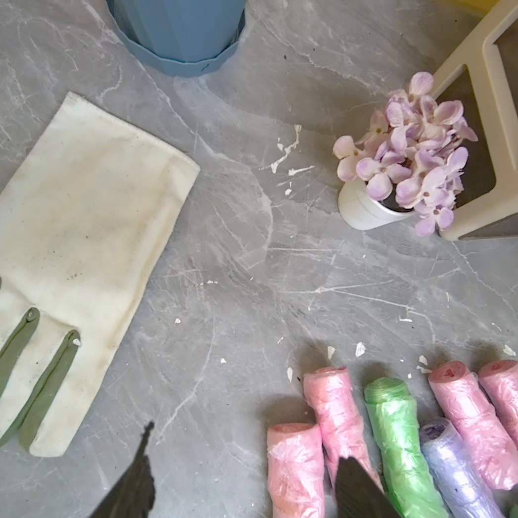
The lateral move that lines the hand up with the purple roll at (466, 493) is 0.185m to the right.
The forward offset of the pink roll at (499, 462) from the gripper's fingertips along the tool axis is 0.125m.
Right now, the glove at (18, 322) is 0.226m from the gripper tips.
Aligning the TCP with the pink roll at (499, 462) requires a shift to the right.
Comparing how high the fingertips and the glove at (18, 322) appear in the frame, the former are lower.
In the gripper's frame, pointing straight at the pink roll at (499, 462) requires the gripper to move down.
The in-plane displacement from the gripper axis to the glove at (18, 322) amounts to 0.165m to the left and 0.045m down.
